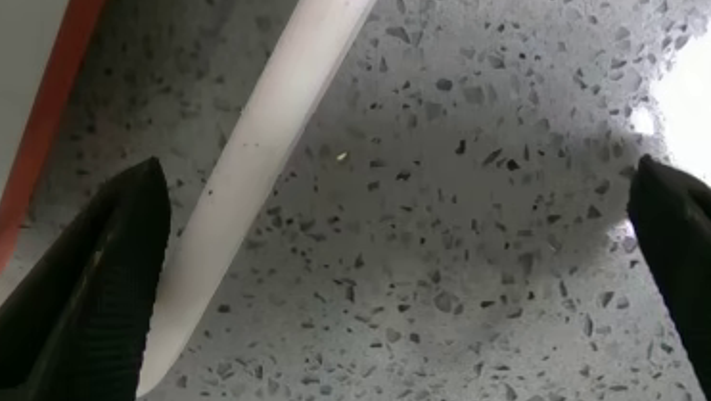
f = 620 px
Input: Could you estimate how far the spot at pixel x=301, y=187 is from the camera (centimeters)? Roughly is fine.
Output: Close to 15 cm.
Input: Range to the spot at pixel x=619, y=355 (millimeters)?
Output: 148 mm or so.
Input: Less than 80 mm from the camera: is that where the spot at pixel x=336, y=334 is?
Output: no
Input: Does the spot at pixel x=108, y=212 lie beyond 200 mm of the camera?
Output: no
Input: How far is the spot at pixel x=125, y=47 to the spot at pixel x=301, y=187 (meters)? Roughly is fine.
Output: Somewhere around 0.05 m.
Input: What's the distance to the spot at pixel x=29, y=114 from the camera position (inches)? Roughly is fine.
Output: Close to 5 in.
